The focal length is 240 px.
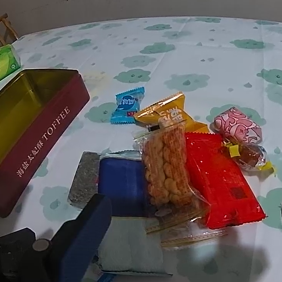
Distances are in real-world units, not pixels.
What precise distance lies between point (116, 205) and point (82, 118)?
18.0cm

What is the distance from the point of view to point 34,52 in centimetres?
62.1

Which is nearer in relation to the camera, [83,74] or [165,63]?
[165,63]

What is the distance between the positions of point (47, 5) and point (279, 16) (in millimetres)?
1508

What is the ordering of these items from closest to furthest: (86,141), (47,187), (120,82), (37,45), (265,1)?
(47,187), (86,141), (120,82), (37,45), (265,1)

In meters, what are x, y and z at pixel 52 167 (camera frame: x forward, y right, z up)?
(0.295, -0.117, -0.035)

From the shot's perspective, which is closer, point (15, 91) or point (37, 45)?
point (15, 91)

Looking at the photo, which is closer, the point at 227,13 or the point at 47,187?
the point at 47,187

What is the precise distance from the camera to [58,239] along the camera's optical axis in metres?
0.081

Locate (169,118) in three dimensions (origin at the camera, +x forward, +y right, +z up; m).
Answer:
(0.257, 0.031, 0.024)

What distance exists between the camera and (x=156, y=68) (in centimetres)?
39.2

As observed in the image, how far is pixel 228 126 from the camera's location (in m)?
0.240

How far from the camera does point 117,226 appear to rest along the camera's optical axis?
19.1 centimetres

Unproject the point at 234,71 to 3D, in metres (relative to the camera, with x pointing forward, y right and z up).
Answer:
(0.341, 0.145, 0.111)

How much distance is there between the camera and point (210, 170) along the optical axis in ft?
0.673

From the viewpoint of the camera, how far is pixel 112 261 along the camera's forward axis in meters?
0.174

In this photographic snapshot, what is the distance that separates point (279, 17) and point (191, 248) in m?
1.201

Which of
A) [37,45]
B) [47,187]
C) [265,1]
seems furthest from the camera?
[265,1]

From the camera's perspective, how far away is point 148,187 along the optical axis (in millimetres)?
207

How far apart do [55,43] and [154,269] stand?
645 millimetres

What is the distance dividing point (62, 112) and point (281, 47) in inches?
15.77

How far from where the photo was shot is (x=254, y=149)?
0.667ft

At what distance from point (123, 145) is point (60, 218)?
0.116 meters
